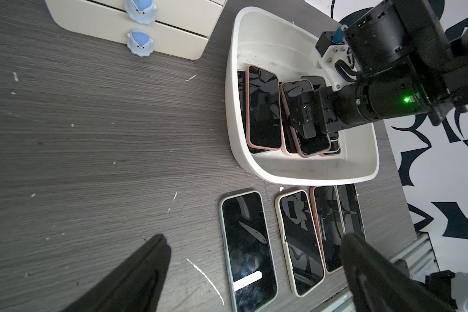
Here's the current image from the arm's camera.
[INFO] remaining stroke from the fingertips to the top phone @ column 262, row 92: 286 mm.
[INFO] viewer distance to the small plush toy @ column 141, row 8: 195 mm.
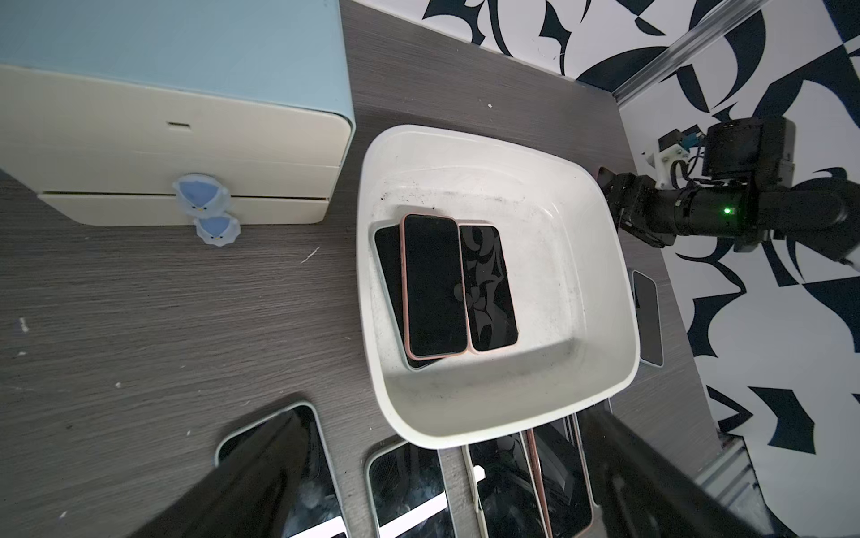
[INFO] remaining stroke from the fingertips to the dark phone @ column 494, row 333: 223 mm.
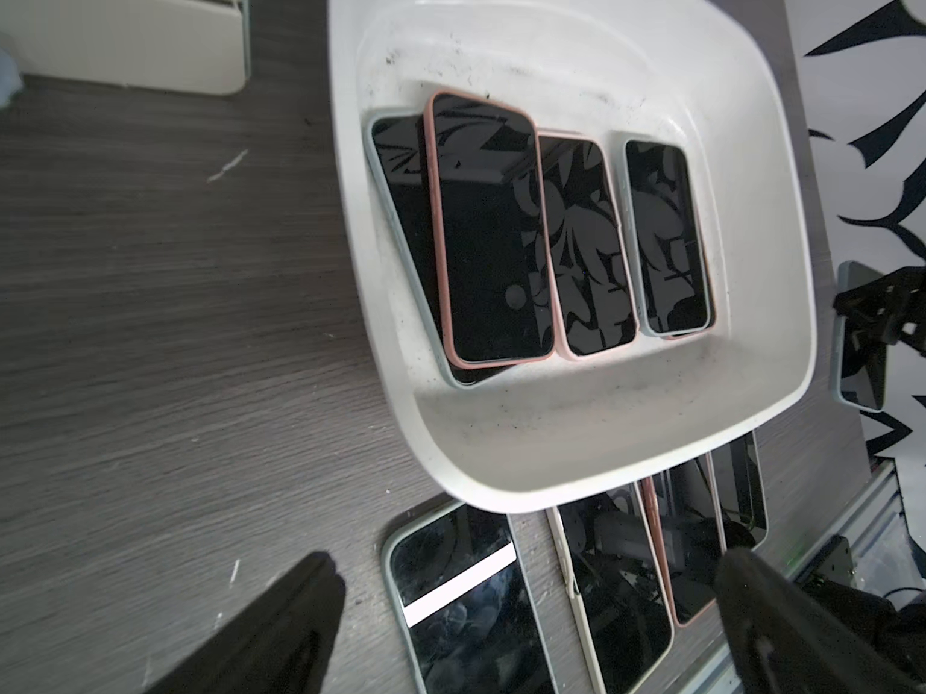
[INFO] remaining stroke from the fingertips to the pink-cased phone @ column 428, row 112: 190 mm.
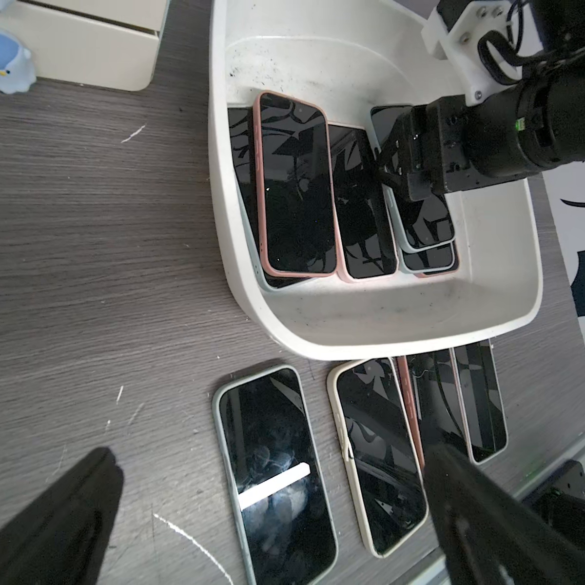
[INFO] remaining stroke from the fingertips to the top phone @ column 298, row 228: 201 mm.
